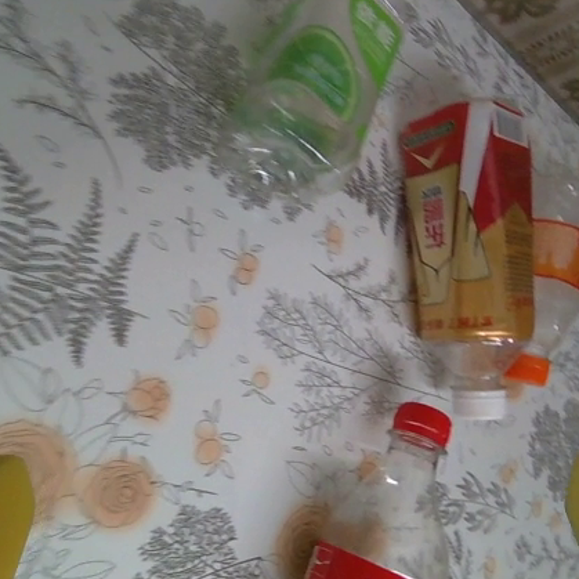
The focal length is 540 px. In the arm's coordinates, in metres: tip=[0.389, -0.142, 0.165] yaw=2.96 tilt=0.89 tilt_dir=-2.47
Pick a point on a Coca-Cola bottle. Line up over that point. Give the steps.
Coca-Cola bottle: at (394, 529)
Spot straight below the gripper: (59, 425)
Gap right in the image: about 0.137 m
Gap up in the image: about -0.053 m
Image right, in the arm's axes = (cos(yaw), sin(yaw)) = (cos(2.96), sin(2.96)) = (-0.984, 0.181)
Image up, in the arm's axes = (-sin(yaw), cos(yaw)) = (-0.181, -0.984)
Move = gap right * image right + gap up * image up = 0.137 * (-0.984, 0.181) + (-0.053) * (-0.181, -0.984) = (-0.125, 0.077) m
Goal = tip + move = (0.389, -0.142) + (-0.125, 0.077) = (0.264, -0.065) m
Distance to move = sqrt((-0.125)^2 + 0.077^2) = 0.147 m
Lined up before moving (within 0.02 m)? 0.147 >= 0.02, so no
